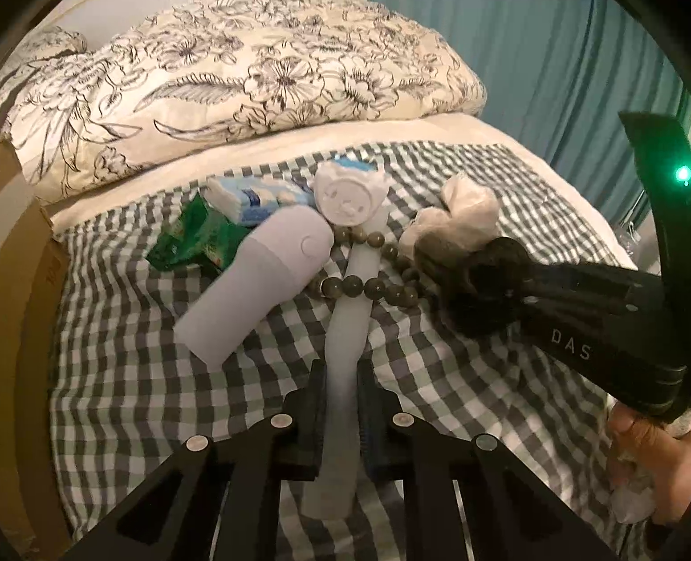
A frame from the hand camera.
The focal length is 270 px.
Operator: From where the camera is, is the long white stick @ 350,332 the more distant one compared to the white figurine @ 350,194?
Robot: no
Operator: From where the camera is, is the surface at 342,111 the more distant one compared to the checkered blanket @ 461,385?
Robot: yes
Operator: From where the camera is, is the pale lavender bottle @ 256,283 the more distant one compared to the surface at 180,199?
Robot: no
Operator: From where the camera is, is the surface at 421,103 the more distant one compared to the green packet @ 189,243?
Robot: yes
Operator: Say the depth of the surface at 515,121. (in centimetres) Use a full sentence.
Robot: The range from the camera to the surface at 515,121 is 133.2 centimetres.
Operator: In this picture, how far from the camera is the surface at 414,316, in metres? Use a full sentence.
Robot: The surface at 414,316 has a depth from the camera of 0.161 metres.
